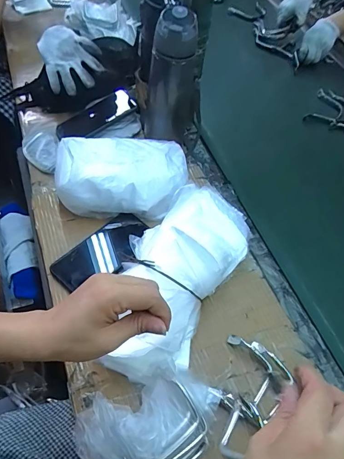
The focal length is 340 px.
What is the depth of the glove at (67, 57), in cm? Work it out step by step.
Edge pixels: (51, 26), (74, 95)
Real size ≈ 15.0 cm
Size in pixels = √((74 − 51)² + (95 − 26)²) = 73 px
Distance from the camera = focal length × real size / size in pixels = 340 × 15.0 / 73 = 69.9 cm
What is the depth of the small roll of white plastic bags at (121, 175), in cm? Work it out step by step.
Edge pixels: (54, 171), (188, 182)
Real size ≈ 23.0 cm
Size in pixels = √((188 − 54)² + (182 − 171)²) = 134 px
Distance from the camera = focal length × real size / size in pixels = 340 × 23.0 / 134 = 58.4 cm
